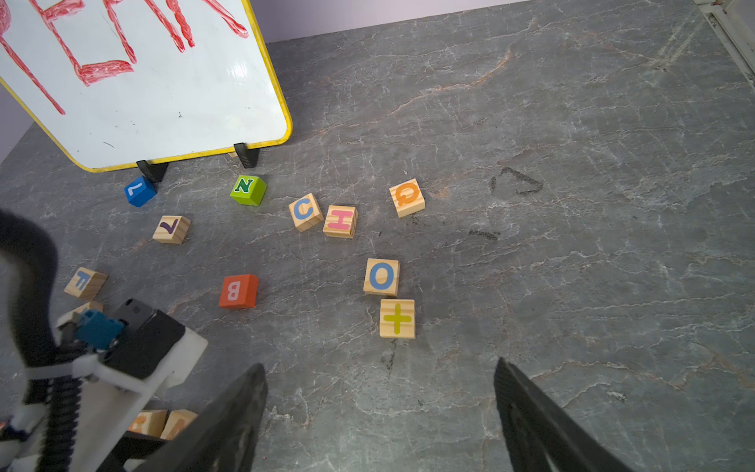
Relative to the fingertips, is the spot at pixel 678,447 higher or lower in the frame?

lower

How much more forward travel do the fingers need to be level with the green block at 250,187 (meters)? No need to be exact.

0.24 meters

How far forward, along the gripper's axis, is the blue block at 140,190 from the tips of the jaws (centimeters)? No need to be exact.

27 centimeters

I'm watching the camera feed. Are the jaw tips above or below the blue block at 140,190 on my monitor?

below

